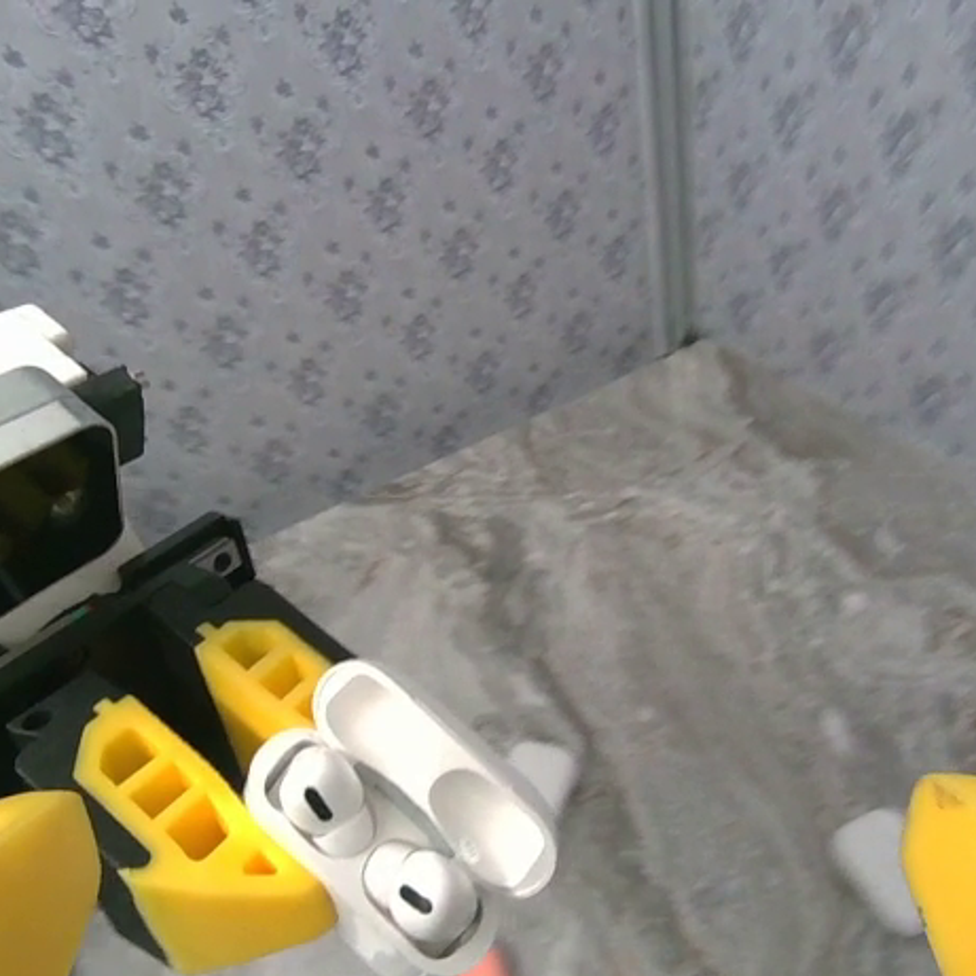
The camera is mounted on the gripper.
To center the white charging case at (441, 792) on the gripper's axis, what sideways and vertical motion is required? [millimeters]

left by 11 millimeters; down by 48 millimeters

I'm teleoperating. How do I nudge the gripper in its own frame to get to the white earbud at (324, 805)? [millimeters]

left by 33 millimeters; down by 46 millimeters; forward by 47 millimeters

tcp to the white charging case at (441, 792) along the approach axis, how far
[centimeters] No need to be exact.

5 centimeters

